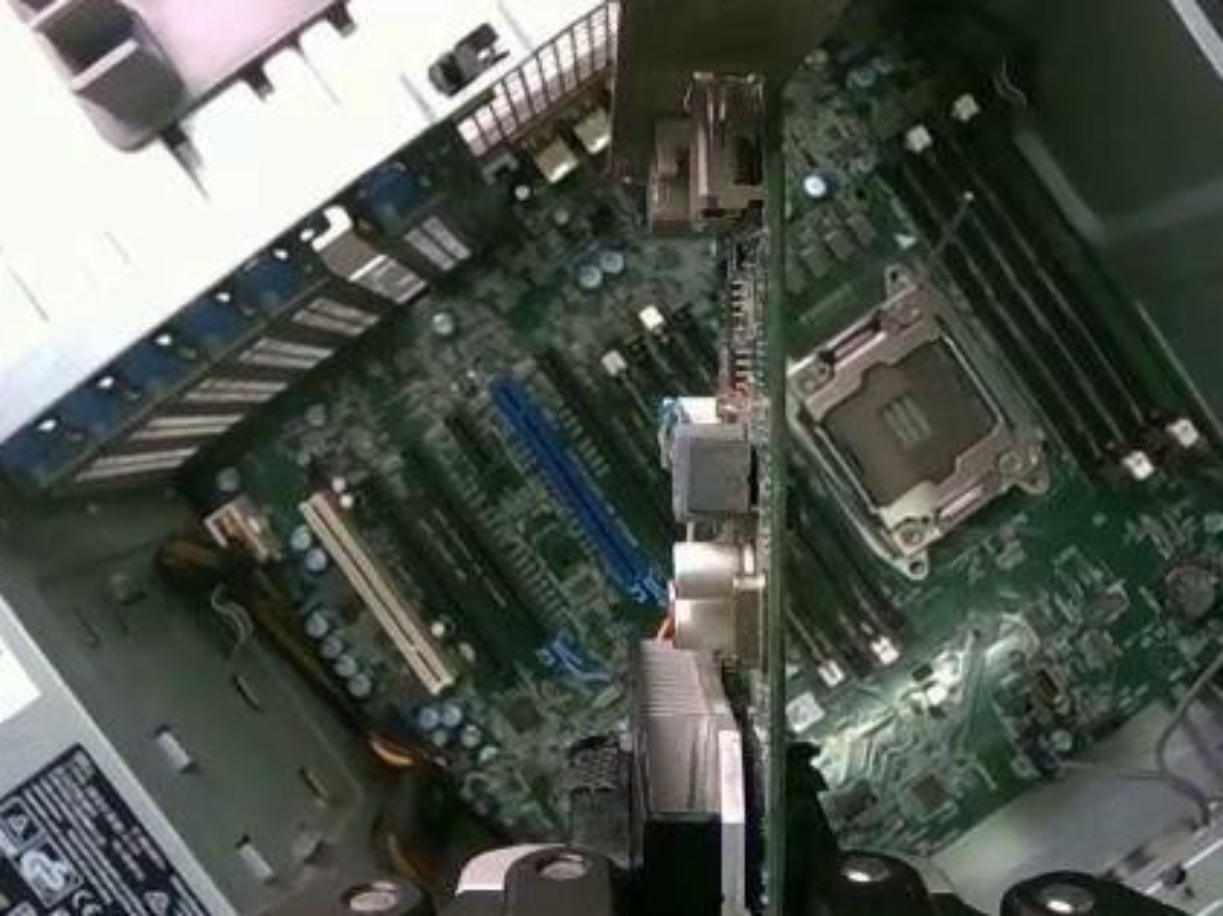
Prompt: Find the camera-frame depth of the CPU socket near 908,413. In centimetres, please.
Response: 42.5

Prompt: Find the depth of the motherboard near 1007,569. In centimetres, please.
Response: 43.0

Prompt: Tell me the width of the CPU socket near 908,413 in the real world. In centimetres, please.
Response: 7.5

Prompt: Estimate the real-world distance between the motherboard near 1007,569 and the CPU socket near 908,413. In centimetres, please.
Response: 7.0

